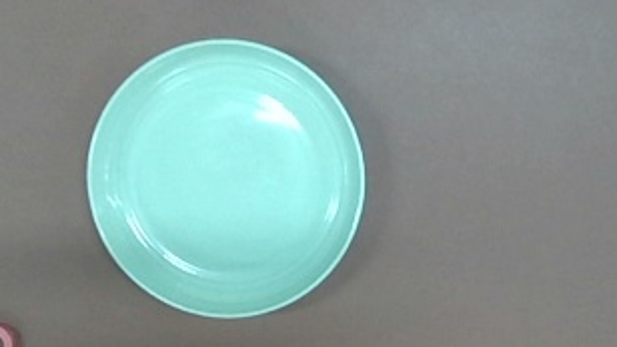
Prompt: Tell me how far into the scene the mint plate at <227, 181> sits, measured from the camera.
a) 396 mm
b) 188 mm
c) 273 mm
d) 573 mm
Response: d) 573 mm

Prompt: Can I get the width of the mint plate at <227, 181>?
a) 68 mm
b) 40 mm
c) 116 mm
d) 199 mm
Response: d) 199 mm

